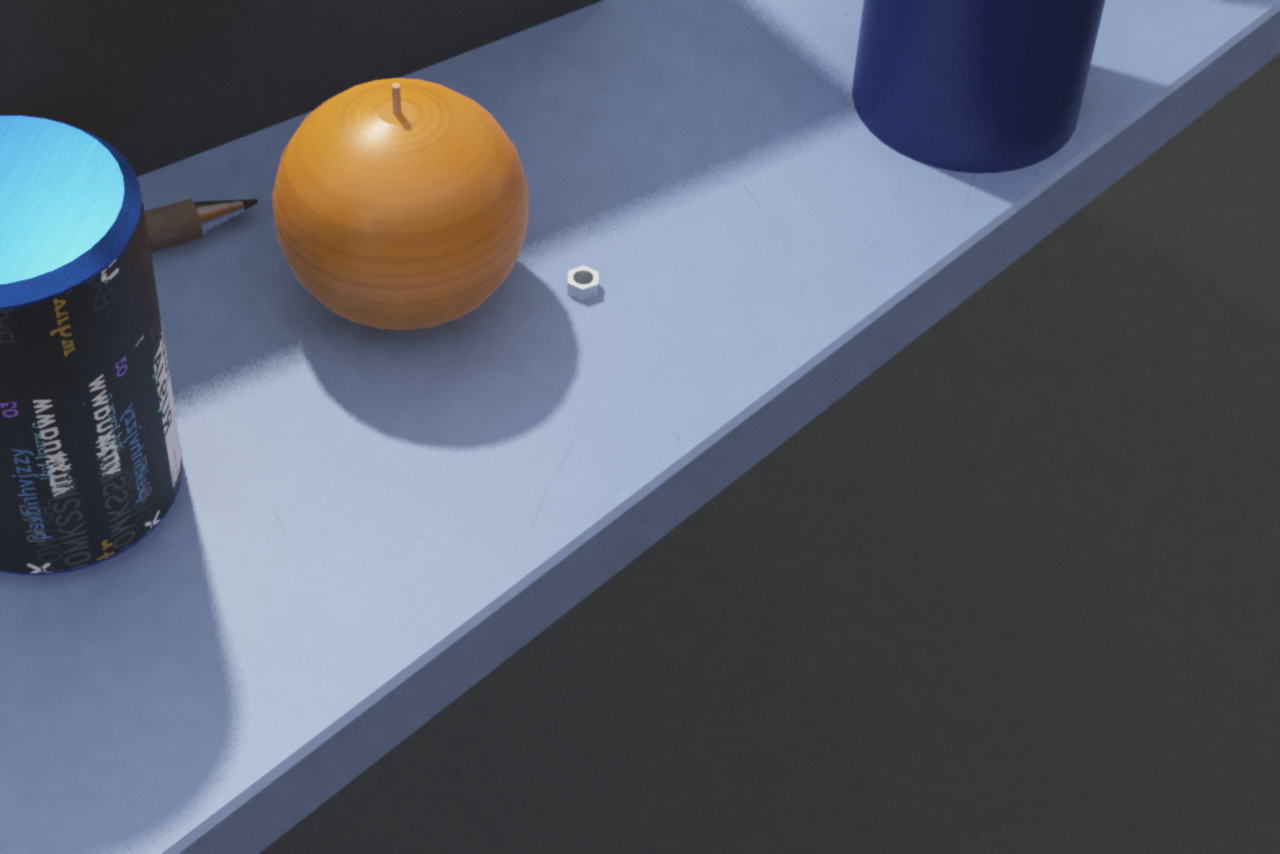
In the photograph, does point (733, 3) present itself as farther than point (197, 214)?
Yes

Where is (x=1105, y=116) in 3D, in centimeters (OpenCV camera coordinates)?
(16.3, -10.9, 80.2)

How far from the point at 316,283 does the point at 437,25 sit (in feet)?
0.496

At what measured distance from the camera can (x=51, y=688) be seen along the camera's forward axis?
2.016 ft

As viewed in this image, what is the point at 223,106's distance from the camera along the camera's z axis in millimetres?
761

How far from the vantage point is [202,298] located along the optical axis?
720mm

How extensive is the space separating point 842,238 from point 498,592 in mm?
187

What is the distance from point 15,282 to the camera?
0.563 metres

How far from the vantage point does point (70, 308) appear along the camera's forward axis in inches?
22.55

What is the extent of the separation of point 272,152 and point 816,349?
0.199 m

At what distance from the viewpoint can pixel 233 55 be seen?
750mm

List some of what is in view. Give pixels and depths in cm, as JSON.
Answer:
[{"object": "nut", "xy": [583, 277], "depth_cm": 73.1}]

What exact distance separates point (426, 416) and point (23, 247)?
0.153 metres

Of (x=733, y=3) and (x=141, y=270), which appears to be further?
(x=733, y=3)

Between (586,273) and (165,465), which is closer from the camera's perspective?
(165,465)

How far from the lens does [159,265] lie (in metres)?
0.730

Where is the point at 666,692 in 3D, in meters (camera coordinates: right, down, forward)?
(0.016, 0.164, 1.413)

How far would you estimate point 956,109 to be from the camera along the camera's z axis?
0.760 metres
